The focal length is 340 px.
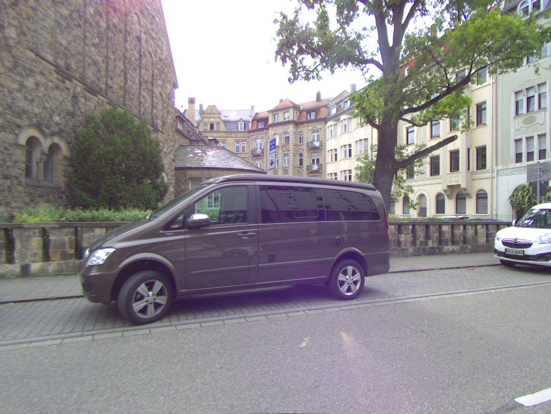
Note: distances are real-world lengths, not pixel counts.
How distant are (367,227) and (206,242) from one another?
2.76 meters

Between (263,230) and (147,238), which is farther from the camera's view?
(263,230)

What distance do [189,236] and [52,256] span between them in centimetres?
460

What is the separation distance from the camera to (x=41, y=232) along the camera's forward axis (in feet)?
24.6

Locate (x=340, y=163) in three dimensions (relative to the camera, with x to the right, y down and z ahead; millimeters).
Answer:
(9329, -6001, 48499)

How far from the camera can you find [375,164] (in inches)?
641

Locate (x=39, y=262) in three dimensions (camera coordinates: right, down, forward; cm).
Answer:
(-497, 113, 737)

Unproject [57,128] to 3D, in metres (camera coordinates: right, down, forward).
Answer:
(-8.39, -2.90, 13.48)

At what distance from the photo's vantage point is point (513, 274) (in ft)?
25.9

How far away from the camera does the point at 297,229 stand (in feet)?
17.5

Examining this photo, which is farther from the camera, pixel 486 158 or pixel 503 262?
pixel 486 158

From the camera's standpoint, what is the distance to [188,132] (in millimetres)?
37526

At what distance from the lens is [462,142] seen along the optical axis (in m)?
29.5

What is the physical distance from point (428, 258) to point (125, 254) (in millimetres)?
8634

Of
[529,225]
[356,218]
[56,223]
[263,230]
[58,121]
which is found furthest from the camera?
[58,121]

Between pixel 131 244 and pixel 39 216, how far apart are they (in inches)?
231

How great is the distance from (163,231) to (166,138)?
71.4 ft

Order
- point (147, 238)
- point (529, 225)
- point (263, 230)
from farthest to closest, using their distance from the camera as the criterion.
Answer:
point (529, 225) > point (263, 230) > point (147, 238)

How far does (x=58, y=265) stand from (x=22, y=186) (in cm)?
606

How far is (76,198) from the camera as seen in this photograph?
14169 mm

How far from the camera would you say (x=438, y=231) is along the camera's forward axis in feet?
38.2

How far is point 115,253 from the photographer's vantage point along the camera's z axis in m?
4.30
